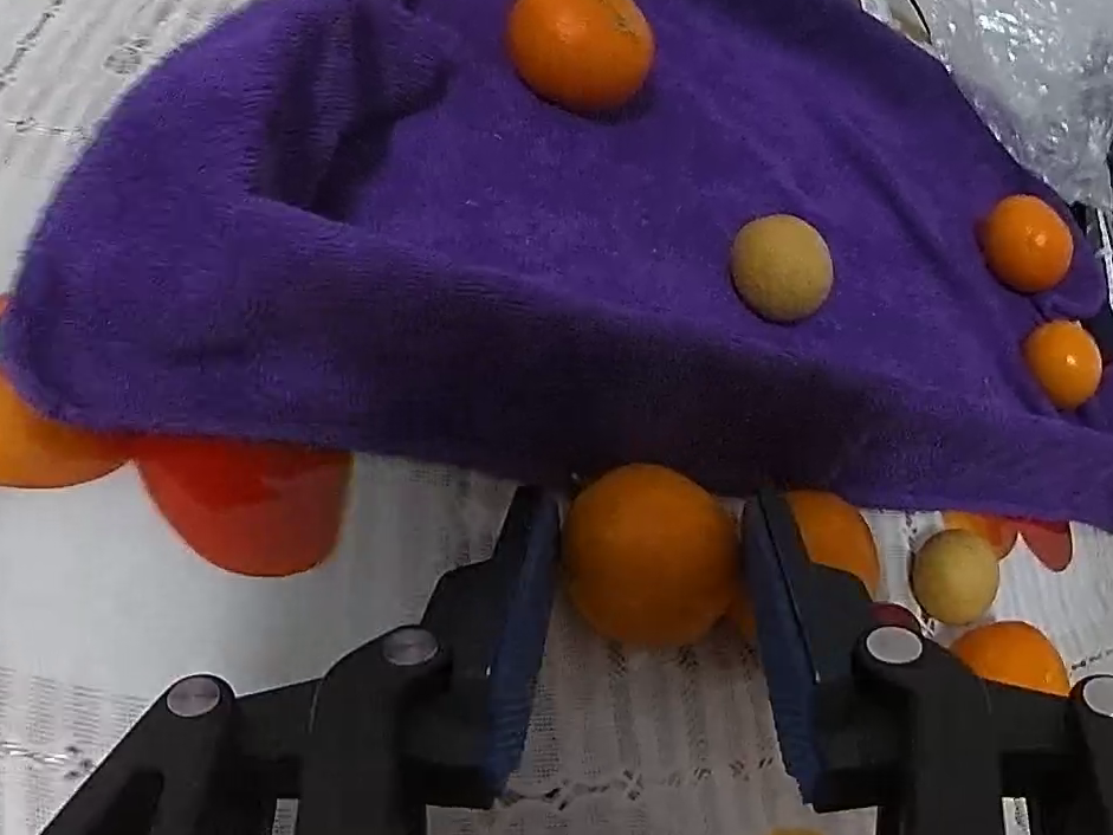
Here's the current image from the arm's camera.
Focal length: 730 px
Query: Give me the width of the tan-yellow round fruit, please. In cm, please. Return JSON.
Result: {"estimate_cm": 2.6}
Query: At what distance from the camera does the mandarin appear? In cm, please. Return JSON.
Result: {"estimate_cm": 17.8}
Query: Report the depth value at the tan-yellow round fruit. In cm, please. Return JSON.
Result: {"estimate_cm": 17.8}
